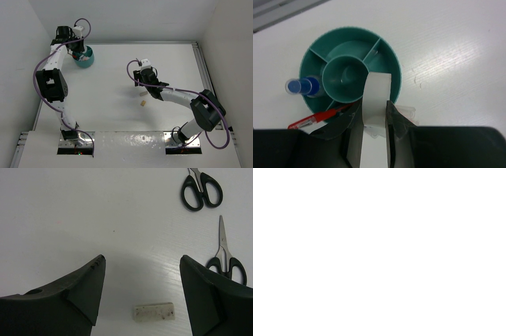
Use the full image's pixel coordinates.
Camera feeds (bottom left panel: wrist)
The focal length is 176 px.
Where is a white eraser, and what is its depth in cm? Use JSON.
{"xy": [153, 312], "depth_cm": 23.2}
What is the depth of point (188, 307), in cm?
12.3
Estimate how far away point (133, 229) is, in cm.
26.8
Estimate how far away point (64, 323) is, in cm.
7.2
